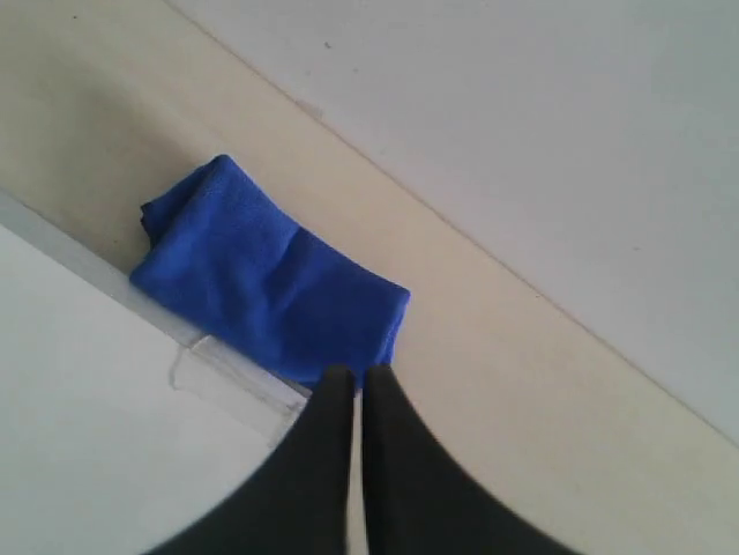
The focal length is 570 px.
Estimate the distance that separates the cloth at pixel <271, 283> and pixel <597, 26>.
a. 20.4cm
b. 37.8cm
a.
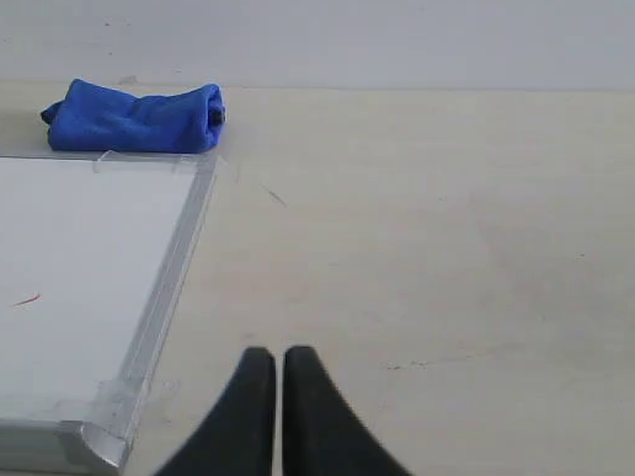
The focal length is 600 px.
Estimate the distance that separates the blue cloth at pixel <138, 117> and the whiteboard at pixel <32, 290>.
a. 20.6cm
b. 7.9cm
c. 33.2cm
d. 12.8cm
a.
